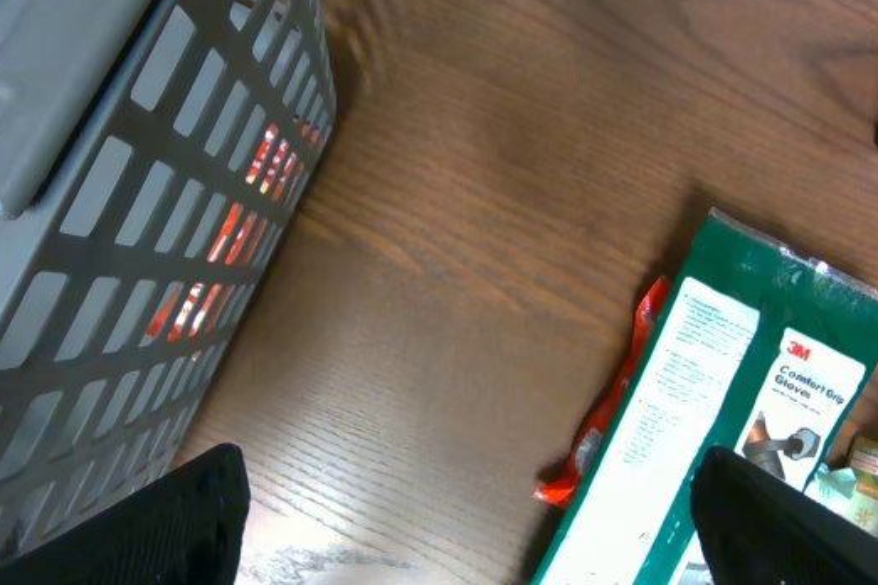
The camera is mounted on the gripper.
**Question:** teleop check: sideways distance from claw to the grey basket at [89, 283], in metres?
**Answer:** left by 0.101

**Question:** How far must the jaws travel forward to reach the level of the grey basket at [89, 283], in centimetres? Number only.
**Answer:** 6.0

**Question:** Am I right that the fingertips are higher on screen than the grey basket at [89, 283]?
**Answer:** no

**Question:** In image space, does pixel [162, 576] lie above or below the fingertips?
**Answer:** below

